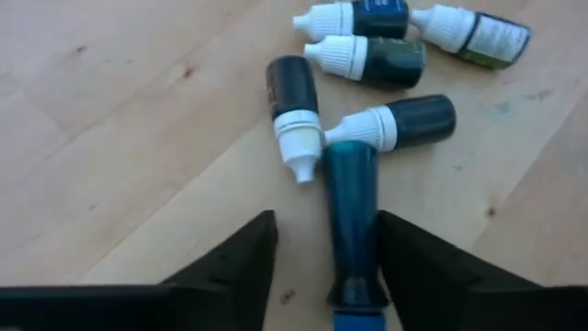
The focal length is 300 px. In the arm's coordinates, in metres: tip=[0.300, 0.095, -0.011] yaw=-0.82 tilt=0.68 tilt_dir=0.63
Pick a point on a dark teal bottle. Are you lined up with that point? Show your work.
Dark teal bottle: at (354, 221)
Going straight down, the gripper lands at: (323, 220)
Error right in the image ~ 0.007 m
Error up in the image ~ -0.003 m
Image right, in the arm's axes = (cos(yaw), sin(yaw)) = (cos(-0.82), sin(-0.82)) = (0.682, -0.731)
Image up, in the arm's axes = (-sin(yaw), cos(yaw)) = (0.731, 0.682)
Move = error right * image right + error up * image up = 0.007 * (0.682, -0.731) + (-0.003) * (0.731, 0.682) = (0.003, -0.007) m
Target = tip + move = (0.300, 0.095) + (0.003, -0.007) = (0.303, 0.088) m
Distance to move = sqrt(0.003**2 + (-0.007)**2) = 0.008 m
Lined up (within 0.02 m)? 0.008 < 0.02, so yes
